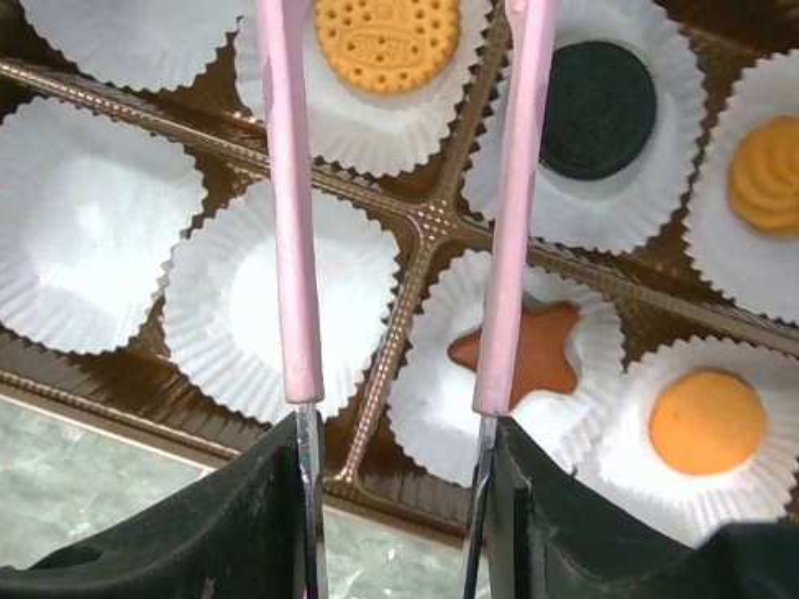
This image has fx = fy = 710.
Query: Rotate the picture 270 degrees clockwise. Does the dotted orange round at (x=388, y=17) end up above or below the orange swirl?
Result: below
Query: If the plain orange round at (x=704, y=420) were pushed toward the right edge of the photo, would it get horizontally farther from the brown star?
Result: yes
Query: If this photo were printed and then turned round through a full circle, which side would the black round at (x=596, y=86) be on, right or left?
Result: right
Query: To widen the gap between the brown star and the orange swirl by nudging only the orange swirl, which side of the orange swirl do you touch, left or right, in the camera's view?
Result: left
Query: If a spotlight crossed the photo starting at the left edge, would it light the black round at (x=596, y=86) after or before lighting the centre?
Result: after
